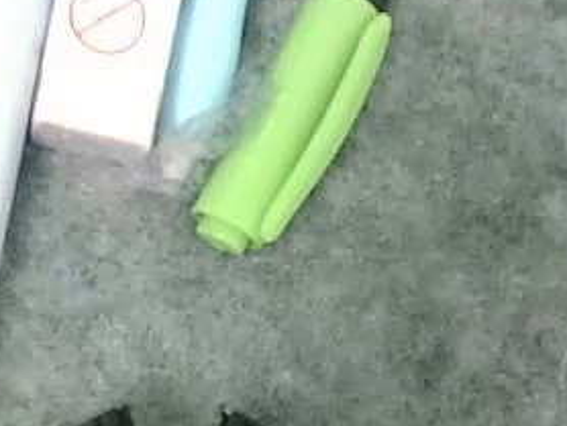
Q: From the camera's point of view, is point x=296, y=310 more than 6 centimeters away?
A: yes
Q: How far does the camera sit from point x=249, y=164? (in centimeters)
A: Close to 12.8 centimeters.
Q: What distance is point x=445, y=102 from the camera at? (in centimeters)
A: 15.0 centimeters from the camera.
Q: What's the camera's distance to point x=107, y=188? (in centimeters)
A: Approximately 13.2 centimeters.
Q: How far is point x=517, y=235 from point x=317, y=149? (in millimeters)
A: About 40 millimeters, straight-line.
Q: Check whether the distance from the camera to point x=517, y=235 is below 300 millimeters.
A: yes
